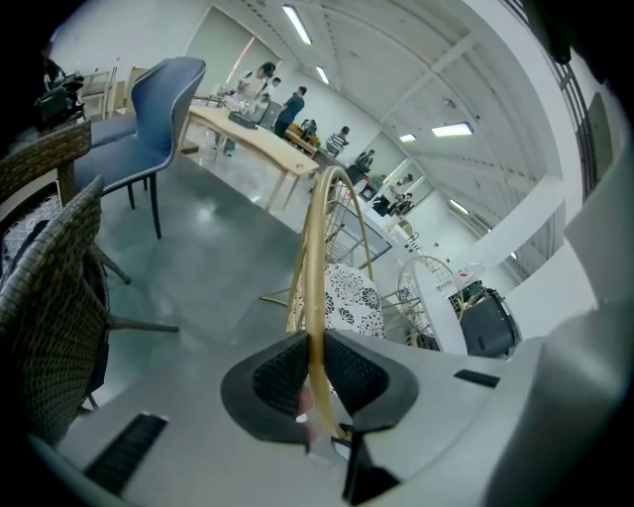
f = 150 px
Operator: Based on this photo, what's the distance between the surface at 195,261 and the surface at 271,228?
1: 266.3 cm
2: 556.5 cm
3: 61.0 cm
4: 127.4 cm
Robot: 3
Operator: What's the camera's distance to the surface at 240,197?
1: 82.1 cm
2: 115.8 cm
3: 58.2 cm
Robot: 2
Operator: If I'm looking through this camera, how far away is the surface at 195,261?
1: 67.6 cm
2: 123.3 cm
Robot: 1
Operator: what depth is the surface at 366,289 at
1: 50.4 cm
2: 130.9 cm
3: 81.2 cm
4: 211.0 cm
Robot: 1
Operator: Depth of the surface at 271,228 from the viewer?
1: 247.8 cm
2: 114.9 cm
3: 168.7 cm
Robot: 2
